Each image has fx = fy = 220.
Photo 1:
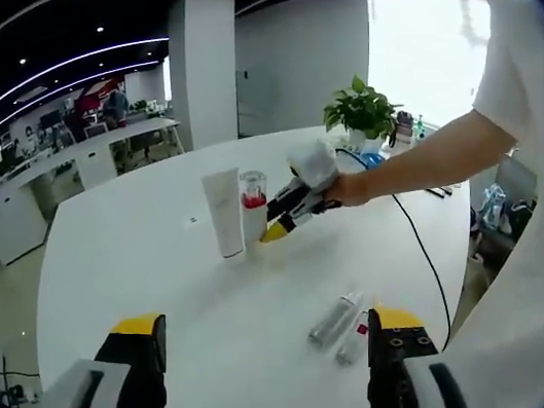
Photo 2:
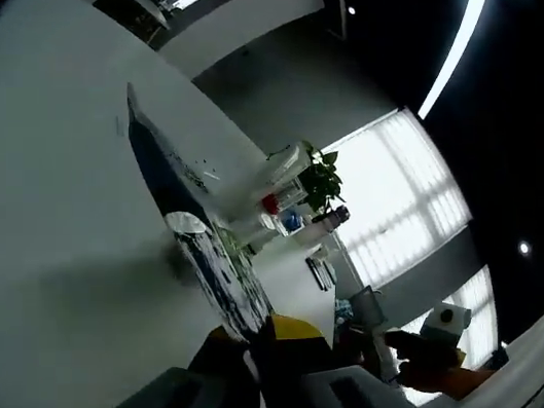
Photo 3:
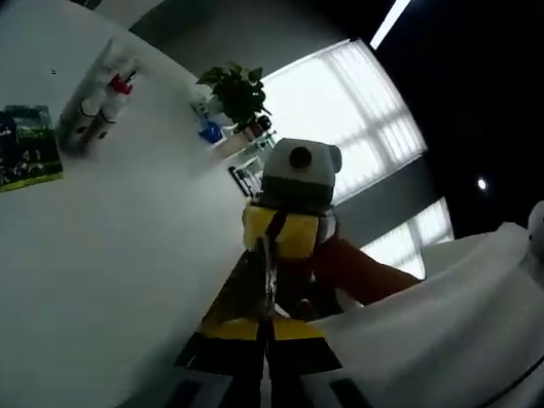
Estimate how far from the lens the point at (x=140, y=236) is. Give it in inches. 11.9 in
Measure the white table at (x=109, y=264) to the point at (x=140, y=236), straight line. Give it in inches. 3.4 in
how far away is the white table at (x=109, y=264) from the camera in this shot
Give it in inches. 8.7 in
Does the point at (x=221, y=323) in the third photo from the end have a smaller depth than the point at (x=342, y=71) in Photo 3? yes
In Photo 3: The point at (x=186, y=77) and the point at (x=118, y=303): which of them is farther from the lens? the point at (x=186, y=77)
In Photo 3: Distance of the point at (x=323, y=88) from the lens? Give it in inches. 87.7 in
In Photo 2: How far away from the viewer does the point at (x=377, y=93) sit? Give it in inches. 91.5 in
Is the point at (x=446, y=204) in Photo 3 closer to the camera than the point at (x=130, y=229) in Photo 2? no
